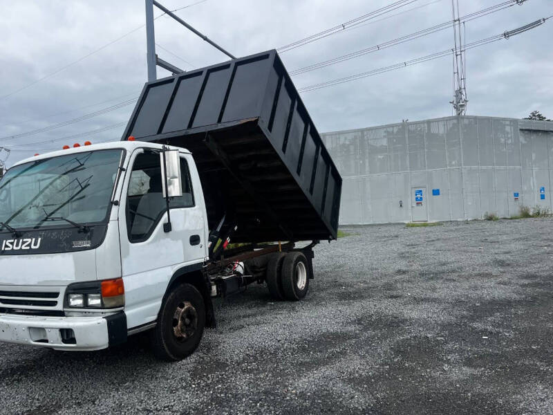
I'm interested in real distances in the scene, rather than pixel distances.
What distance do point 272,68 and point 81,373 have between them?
14.5 feet

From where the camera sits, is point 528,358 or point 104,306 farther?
point 528,358

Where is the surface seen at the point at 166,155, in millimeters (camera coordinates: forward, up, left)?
(4195, 516, 1097)

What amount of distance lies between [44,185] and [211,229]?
2.72m

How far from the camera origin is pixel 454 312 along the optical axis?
6.23m

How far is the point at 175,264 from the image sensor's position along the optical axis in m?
4.59

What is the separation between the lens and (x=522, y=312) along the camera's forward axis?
20.0 ft

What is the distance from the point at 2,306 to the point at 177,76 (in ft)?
13.2

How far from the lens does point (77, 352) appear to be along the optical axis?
5.07 meters

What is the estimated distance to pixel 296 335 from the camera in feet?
17.8

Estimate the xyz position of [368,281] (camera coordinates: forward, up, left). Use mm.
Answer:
(9039, -1603, -1976)

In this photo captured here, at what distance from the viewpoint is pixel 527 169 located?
28.8 meters

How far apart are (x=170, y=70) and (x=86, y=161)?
8.71 m

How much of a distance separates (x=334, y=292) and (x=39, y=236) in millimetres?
5557

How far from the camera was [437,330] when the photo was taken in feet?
17.7

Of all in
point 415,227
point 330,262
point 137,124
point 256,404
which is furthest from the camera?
point 415,227

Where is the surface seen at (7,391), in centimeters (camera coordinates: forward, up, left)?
(410, -180, 263)

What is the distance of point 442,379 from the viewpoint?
3990mm

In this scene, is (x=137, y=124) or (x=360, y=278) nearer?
(x=137, y=124)

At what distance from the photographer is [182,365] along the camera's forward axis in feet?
14.7

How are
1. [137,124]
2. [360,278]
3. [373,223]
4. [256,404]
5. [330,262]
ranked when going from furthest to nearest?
[373,223]
[330,262]
[360,278]
[137,124]
[256,404]

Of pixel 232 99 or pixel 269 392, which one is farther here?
pixel 232 99

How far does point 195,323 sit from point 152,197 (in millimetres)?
1511
